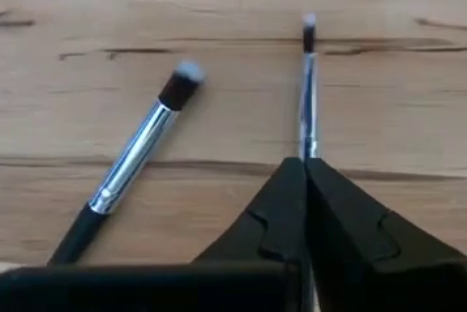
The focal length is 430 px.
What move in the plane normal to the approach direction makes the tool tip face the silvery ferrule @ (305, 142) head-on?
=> Left by 0.0 cm; up by 0.3 cm.
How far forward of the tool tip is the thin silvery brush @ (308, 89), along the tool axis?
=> 1.2 cm.
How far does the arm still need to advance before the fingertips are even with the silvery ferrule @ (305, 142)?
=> 1.1 cm.
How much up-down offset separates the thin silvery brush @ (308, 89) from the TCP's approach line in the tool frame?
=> Up by 1.9 cm.
